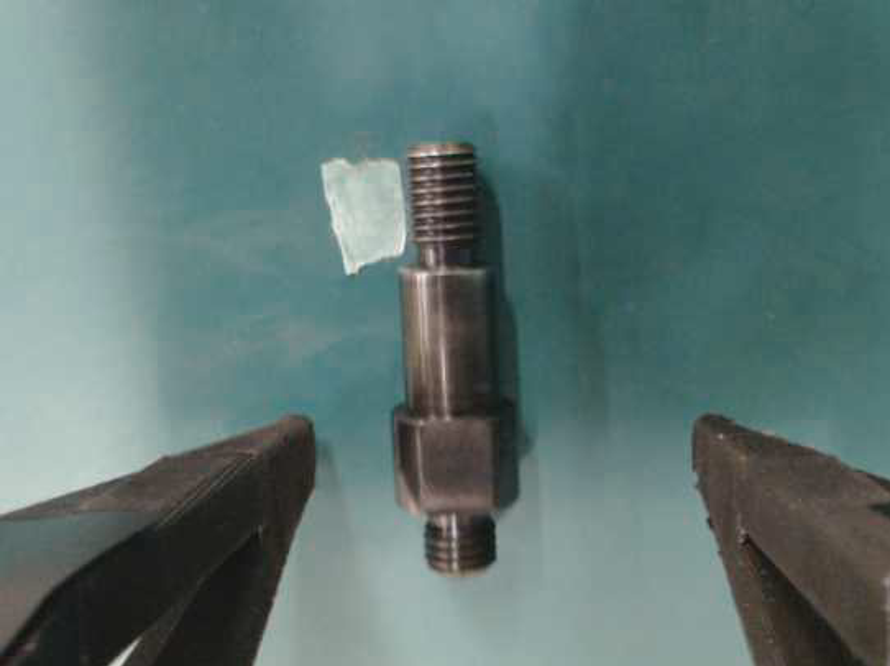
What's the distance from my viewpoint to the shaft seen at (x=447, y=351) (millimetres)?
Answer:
149
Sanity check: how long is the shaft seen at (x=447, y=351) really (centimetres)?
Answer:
6.2
